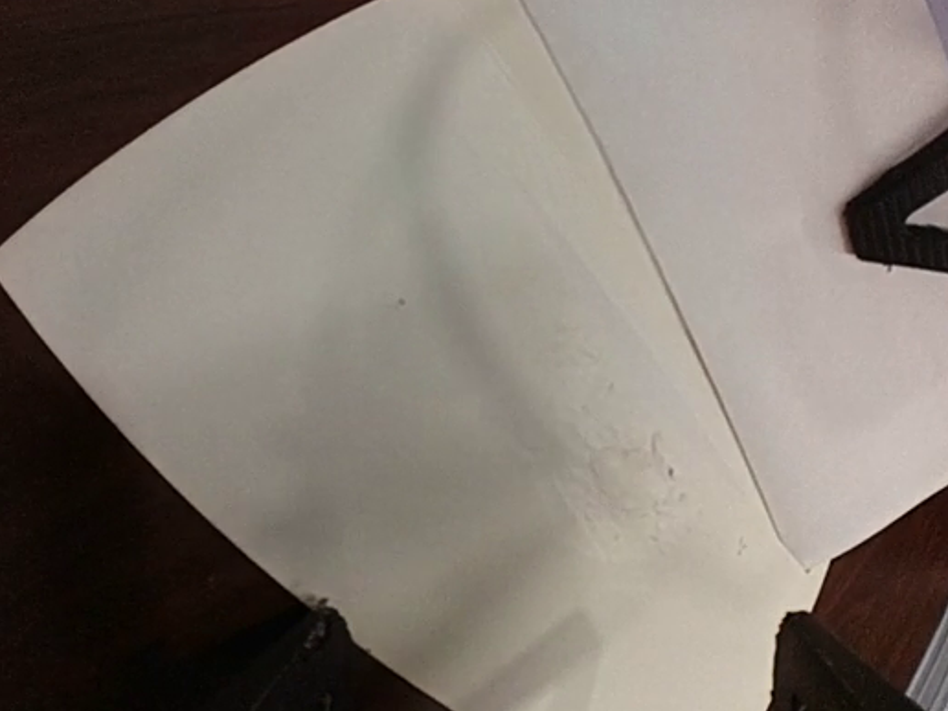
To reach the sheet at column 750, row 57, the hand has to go right.
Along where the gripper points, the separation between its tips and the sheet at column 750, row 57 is 8.6 centimeters.
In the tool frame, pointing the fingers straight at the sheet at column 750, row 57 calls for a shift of 4.5 centimeters to the right and 9.1 centimeters up.
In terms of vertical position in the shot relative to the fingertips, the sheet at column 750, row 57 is further up.
